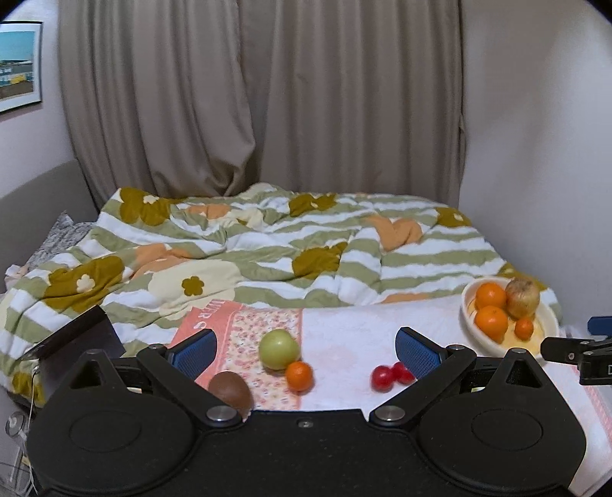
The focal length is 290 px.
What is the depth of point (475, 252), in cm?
89.0
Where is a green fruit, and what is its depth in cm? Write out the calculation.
Pixel: (279, 349)
Edges: (260, 361), (293, 338)
Size in pixels = √((293 − 260)² + (361 − 338)²) = 40 px
Actual size ≈ 5.1 cm
Depth = focal length × actual size / size in pixels = 290 × 5.1 / 40 = 37.0 cm
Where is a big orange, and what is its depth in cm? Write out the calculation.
Pixel: (298, 373)
Edges: (285, 377), (313, 375)
Size in pixels = √((313 − 285)² + (377 − 375)²) = 28 px
Actual size ≈ 3.3 cm
Depth = focal length × actual size / size in pixels = 290 × 3.3 / 28 = 34.2 cm
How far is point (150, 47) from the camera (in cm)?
89.4
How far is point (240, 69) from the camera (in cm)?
103.1
